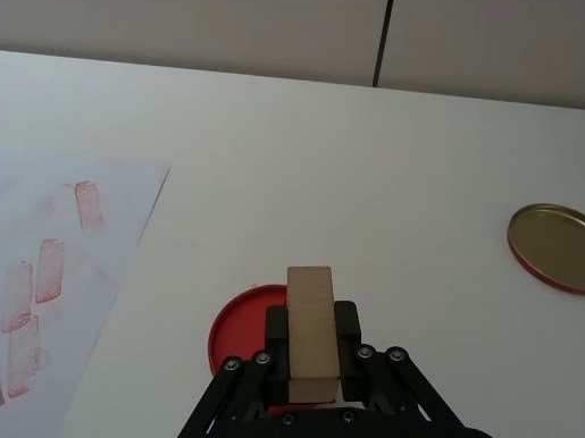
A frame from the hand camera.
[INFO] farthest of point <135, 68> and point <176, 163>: point <135, 68>
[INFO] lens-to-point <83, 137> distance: 0.325 m
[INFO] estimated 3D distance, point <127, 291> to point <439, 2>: 0.294 m
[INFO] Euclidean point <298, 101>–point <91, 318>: 0.223 m
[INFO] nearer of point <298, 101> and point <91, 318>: point <91, 318>
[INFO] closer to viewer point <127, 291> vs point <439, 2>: point <127, 291>
